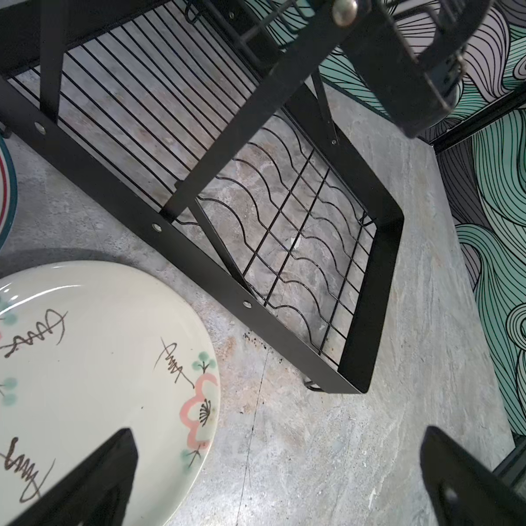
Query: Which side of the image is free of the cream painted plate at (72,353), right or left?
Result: Right.
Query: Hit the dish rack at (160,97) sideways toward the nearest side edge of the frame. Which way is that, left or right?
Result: Left.
